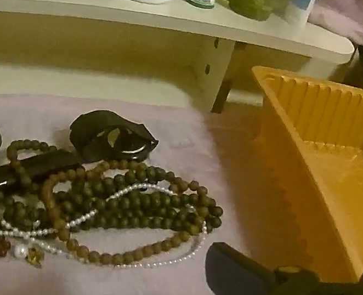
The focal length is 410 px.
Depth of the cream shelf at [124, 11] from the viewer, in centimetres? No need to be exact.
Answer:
About 33 cm.
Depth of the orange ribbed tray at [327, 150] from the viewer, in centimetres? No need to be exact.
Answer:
About 43 cm.
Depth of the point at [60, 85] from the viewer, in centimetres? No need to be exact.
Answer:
About 39 cm.
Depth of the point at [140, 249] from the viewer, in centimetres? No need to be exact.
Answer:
About 26 cm.
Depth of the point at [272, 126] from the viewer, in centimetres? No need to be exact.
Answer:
About 36 cm.
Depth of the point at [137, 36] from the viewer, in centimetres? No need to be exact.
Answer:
About 45 cm.
